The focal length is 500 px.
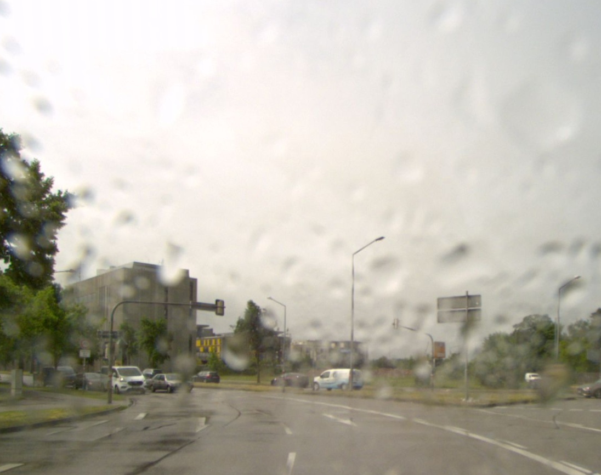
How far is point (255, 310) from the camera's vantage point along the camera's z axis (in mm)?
60406

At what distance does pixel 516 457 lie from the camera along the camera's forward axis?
8.35 metres

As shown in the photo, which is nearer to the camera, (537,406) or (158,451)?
(158,451)

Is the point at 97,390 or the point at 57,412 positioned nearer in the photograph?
the point at 57,412

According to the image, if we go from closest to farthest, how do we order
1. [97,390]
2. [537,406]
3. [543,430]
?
1. [543,430]
2. [537,406]
3. [97,390]

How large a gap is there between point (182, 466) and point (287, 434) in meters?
4.37

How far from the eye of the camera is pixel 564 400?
2548 cm

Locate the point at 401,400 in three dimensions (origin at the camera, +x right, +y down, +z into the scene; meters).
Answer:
(5.18, 8.17, 24.06)

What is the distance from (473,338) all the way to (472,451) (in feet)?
42.3

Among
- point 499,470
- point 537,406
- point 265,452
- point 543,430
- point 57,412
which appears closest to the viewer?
point 499,470

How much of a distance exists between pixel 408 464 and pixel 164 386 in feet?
104

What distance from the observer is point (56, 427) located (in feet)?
50.2

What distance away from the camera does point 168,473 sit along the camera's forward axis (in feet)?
25.5

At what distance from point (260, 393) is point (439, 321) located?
53.4ft

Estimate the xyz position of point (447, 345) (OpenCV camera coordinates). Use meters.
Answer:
(13.92, 9.94, 45.08)

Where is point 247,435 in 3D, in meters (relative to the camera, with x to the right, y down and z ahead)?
(-1.38, 5.02, 12.16)

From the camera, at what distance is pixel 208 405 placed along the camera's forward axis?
950 inches

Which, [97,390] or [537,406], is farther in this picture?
[97,390]

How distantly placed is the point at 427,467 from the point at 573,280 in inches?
1635

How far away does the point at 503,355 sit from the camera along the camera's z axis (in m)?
51.3

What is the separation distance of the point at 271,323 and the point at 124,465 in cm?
5481

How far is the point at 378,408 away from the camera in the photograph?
2058 cm

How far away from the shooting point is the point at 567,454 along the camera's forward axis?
8398 mm
